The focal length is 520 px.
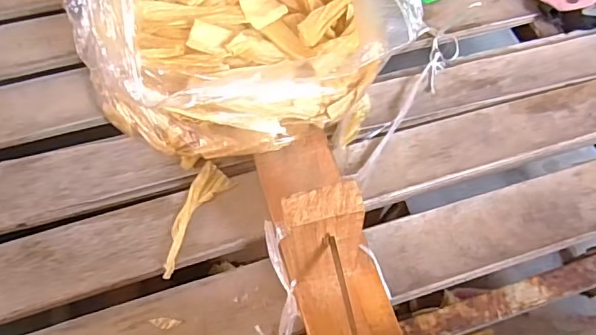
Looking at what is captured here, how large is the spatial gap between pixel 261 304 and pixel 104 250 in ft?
0.411

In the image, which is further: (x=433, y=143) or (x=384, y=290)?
(x=433, y=143)

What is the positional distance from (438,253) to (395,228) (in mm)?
37

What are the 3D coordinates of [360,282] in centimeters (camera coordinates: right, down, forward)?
(4.3, 7.9, 35.5)

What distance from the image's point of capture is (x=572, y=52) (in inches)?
19.70

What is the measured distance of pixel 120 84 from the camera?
0.282 m

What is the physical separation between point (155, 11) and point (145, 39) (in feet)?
0.096

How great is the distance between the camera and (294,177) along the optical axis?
39.2cm

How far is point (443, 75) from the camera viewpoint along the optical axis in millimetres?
472

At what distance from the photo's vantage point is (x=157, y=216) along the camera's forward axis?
1.302ft

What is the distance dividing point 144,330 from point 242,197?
0.121 meters

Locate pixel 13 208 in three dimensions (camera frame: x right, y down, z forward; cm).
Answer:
(-22.3, 3.2, 40.6)

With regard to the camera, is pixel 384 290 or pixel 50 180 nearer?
pixel 384 290

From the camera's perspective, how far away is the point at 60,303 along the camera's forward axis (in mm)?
371

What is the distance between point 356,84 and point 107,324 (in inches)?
9.81

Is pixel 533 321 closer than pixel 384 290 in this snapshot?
No

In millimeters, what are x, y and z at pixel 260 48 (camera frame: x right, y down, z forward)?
(-27, -88, 381)

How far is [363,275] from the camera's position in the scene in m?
0.357

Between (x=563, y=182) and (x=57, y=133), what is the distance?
16.68 inches

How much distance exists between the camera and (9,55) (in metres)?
0.474

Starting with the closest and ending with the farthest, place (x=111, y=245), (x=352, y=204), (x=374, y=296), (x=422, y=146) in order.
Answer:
(x=352, y=204) → (x=374, y=296) → (x=111, y=245) → (x=422, y=146)

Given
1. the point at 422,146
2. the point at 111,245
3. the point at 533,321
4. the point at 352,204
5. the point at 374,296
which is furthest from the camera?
the point at 533,321

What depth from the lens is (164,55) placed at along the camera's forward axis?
0.356 meters
